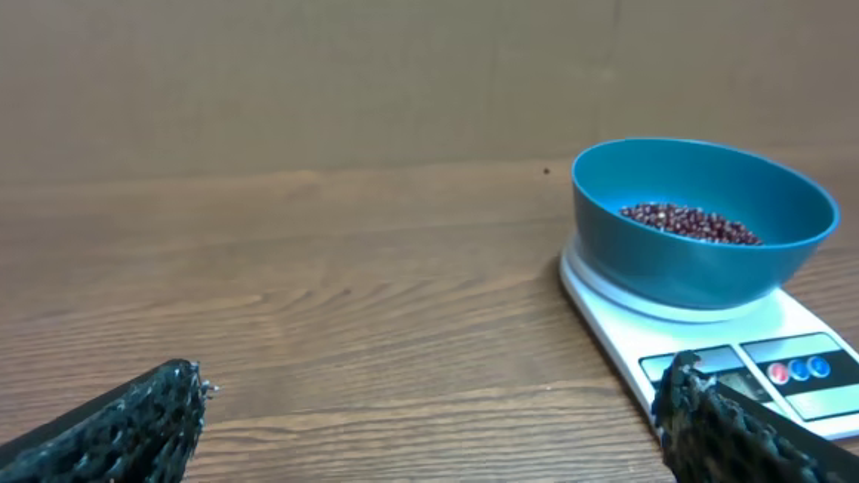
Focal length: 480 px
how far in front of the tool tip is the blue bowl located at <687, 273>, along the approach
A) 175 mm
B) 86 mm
A)
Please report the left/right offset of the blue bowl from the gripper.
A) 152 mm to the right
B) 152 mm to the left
A)
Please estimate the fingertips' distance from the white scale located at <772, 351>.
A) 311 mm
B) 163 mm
A)
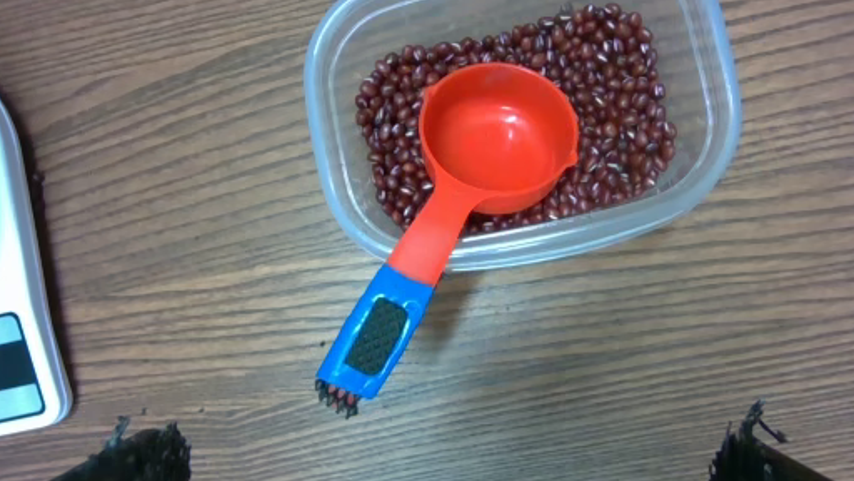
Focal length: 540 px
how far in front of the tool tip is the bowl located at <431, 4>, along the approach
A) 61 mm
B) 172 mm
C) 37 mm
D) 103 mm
B)
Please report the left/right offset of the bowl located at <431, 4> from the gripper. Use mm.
10 mm to the left
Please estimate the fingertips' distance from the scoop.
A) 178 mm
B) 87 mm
A)
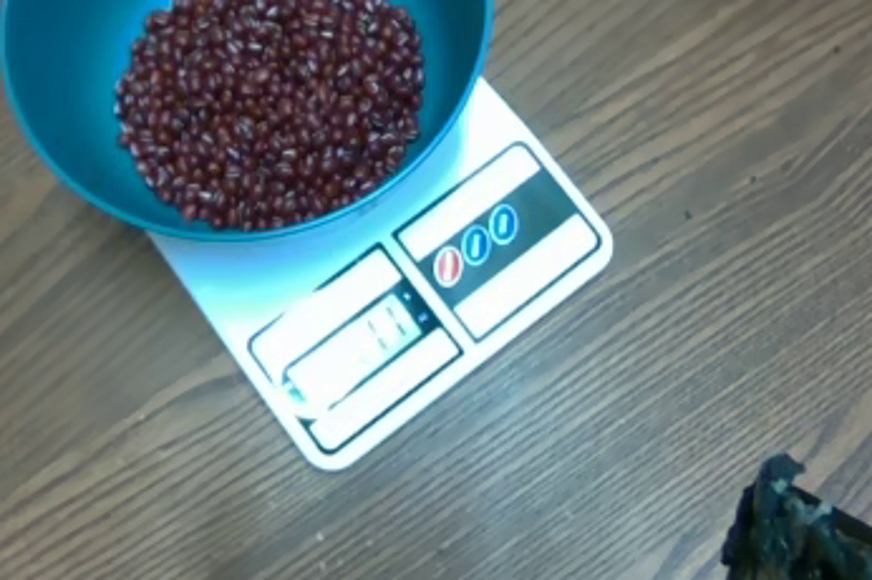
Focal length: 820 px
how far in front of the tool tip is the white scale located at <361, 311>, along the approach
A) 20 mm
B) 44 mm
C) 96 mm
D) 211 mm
D)
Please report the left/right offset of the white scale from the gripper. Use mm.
2 mm to the right
